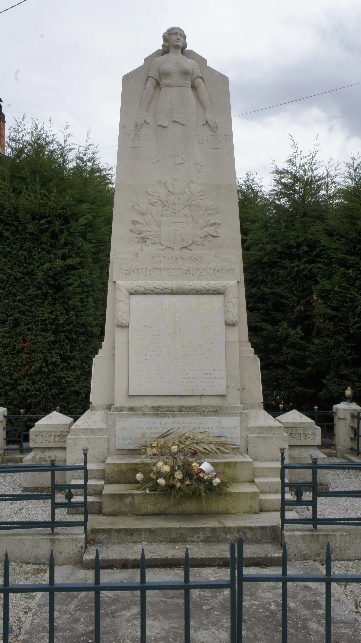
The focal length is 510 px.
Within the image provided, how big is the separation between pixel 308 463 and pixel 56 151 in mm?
7875

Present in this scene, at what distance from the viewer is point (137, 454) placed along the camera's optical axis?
19.5 feet

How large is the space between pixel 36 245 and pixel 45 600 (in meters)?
6.66

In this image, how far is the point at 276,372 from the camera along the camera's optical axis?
417 inches

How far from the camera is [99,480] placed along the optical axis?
5.62 m

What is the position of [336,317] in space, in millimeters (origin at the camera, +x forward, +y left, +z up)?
(9562, -2914, 69)

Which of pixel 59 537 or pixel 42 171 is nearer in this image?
pixel 59 537

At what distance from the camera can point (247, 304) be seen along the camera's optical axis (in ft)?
38.5

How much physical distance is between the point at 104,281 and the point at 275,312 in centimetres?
383

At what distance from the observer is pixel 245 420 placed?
6.02 meters

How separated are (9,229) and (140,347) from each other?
454 centimetres

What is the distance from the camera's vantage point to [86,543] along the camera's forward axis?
4.72 m

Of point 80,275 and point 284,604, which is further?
point 80,275

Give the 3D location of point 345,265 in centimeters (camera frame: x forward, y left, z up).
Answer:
(960, -311, 105)

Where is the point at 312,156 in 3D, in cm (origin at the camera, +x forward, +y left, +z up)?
(1102, -286, 356)

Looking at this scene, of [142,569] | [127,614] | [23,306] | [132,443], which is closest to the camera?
[142,569]

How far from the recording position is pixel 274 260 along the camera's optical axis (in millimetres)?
10969

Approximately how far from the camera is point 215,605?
378 centimetres

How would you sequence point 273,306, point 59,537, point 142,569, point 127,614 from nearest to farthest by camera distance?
1. point 142,569
2. point 127,614
3. point 59,537
4. point 273,306

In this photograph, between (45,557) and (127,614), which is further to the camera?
(45,557)

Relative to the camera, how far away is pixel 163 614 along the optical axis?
3.64m

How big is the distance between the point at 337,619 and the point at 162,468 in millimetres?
2083

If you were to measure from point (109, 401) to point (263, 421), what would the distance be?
190 cm
